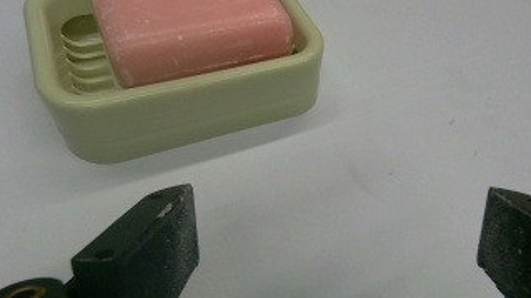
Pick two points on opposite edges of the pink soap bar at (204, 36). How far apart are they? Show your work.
Real size ~ 7.7 cm
Endpoints: (102, 36), (292, 36)
Size in the image = 292 - 102 = 190 px
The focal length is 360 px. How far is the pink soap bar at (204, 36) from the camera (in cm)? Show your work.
Distance from the camera = focal length * real size / size in the image = 360 * 7.7 / 190 = 14.6 cm
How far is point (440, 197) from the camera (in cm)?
17.2
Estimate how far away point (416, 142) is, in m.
0.188
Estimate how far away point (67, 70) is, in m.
0.153
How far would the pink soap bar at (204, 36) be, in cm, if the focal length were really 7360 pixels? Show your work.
Distance from the camera = focal length * real size / size in the image = 7360 * 7.7 / 190 = 298.3 cm
